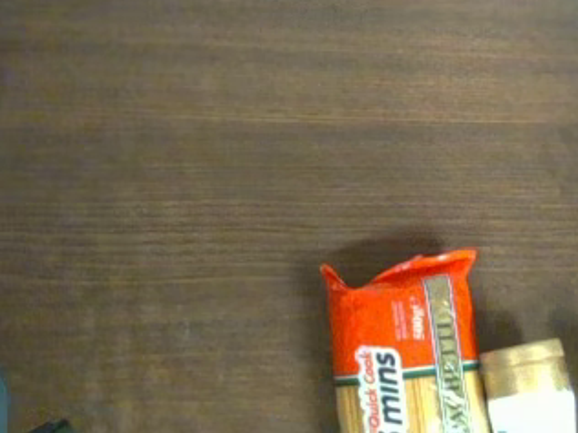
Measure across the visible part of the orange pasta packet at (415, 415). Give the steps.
Real span ≈ 7.8 cm
Edge pixels: (341, 424), (482, 408)
Span in the image = √((482 − 341)² + (424 − 408)²) = 142 px
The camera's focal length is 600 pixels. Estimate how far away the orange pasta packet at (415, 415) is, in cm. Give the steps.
Distance from the camera = focal length × real span ÷ span in the image = 600 × 7.8 ÷ 142 = 33.0 cm
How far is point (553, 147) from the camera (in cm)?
40.9
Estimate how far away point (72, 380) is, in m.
0.346
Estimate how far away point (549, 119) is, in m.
0.414
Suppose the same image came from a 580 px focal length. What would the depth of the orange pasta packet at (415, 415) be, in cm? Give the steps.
Distance from the camera = focal length × real span ÷ span in the image = 580 × 7.8 ÷ 142 = 31.9 cm
